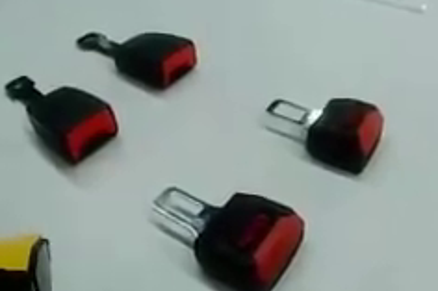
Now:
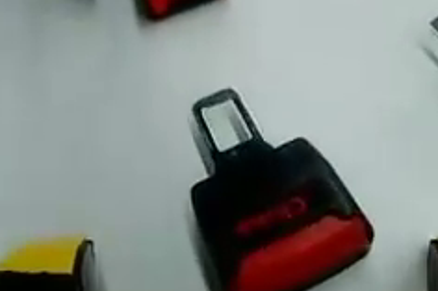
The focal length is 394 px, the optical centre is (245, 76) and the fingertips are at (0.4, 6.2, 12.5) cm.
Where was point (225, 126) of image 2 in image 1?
[186, 204]
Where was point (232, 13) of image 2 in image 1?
[126, 146]
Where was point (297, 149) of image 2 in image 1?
[239, 198]
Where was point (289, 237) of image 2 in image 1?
[265, 235]
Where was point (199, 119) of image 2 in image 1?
[163, 208]
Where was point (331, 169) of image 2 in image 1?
[263, 199]
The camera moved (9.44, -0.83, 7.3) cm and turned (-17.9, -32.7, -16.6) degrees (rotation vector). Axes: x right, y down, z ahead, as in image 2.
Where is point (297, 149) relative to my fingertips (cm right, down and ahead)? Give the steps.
Same point in image 1: (239, 198)
Lens distortion: small
Corrected for the turn = (239, 198) rotated by (17.9, 32.7, 16.6) degrees = (459, 106)
Parallax in x = 459 − 297 = 162 px
Pixels from centre = 459 − 245 = 214 px
Depth = (focal length × move right − pixels from centre × move ahead) ÷ parallax = (394 × 9.44 − 214 × 7.3) ÷ 162 = (3719.36 − 1562.2) ÷ 162 = 2157.16 ÷ 162 = 13.3 cm
Right of the camera = (x − centre x) × depth ÷ focal length = (297 − 245) × 13.3 ÷ 394 = 1.8 cm
Down from the camera = (y − centre y) × depth ÷ focal length = (149 − 76) × 13.3 ÷ 394 = 2.5 cm
Offset = (right, down, depth) − fingertips = (1.8, 2.5, 13.3) − (0.4, 6.2, 12.5) = (1.4, -3.7, 0.8) cm
Between the fingers? no
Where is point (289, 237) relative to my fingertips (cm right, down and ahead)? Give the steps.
Same point in image 1: (265, 235)
Lens distortion: large, but it has little effect on this depth
Corrected for the turn = (265, 235) rotated by (17.9, 32.7, 16.6) degrees = (474, 153)
Parallax in x = 474 − 289 = 185 px
Pixels from centre = 474 − 245 = 229 px
Depth = (focal length × move right − pixels from centre × move ahead) ÷ parallax = (394 × 9.44 − 229 × 7.3) ÷ 185 = (3719.36 − 1671.7) ÷ 185 = 2047.66 ÷ 185 = 11.1 cm
Right of the camera ≈ 1.3 cm
Down from the camera ≈ 4.8 cm
Offset = (right, down, depth) − fingertips = (1.3, 4.8, 11.1) − (0.4, 6.2, 12.5) = (0.9, -1.4, -1.4) cm
Between the fingers? maybe
